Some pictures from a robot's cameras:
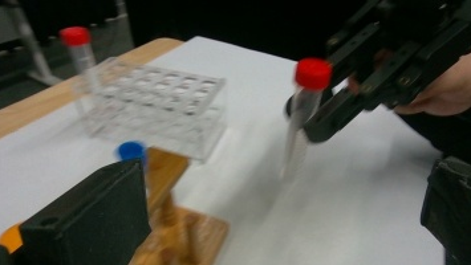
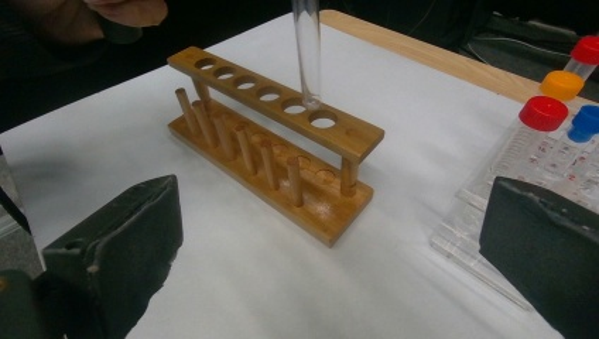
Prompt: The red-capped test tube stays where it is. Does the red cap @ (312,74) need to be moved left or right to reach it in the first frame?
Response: left

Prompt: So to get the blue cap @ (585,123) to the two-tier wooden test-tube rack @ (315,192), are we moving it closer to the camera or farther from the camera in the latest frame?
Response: farther

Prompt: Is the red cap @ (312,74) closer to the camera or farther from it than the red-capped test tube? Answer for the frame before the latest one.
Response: closer

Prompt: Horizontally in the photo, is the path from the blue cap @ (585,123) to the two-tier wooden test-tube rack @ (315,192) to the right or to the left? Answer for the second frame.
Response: left

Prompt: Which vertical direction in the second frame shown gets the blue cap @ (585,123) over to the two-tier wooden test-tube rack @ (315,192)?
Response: down

